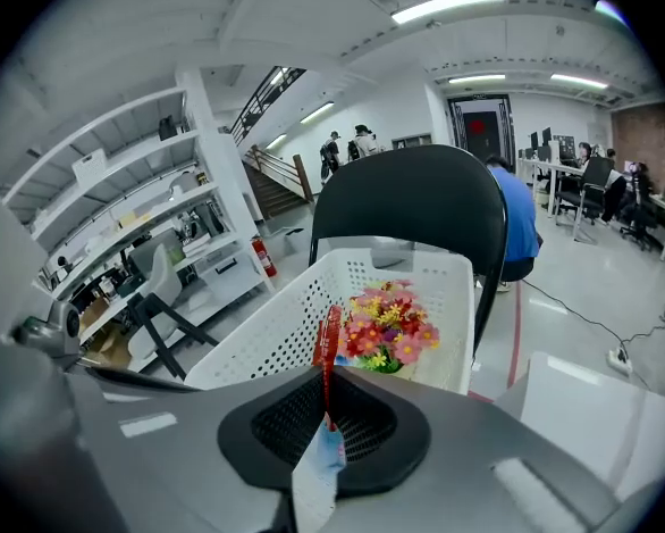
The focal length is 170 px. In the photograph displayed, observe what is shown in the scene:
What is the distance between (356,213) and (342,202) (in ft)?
0.17

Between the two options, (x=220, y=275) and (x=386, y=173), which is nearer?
(x=386, y=173)

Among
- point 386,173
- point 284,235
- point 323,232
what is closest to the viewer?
point 386,173

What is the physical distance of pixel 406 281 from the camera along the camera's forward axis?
265 millimetres

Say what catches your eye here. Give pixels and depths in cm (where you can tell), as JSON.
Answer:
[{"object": "flowers", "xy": [388, 326], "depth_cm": 20.3}, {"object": "red packet", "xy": [326, 331]}]

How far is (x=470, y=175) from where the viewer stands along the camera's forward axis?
0.689 ft

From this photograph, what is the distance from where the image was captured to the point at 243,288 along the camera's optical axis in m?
1.30

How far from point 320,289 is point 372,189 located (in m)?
0.23

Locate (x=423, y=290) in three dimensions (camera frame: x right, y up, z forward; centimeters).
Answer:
(15.9, -4.0, 27.6)

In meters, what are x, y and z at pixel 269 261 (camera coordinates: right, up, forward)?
(-0.654, 0.052, 1.720)

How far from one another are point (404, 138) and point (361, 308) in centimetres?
424.5

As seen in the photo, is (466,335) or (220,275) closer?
(466,335)

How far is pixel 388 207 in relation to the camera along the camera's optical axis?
323mm

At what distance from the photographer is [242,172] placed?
3.08 metres

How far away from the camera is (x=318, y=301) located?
328mm

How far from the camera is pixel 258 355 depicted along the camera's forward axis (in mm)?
228

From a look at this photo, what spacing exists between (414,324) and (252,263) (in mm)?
1380

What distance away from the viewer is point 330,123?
3.94 meters
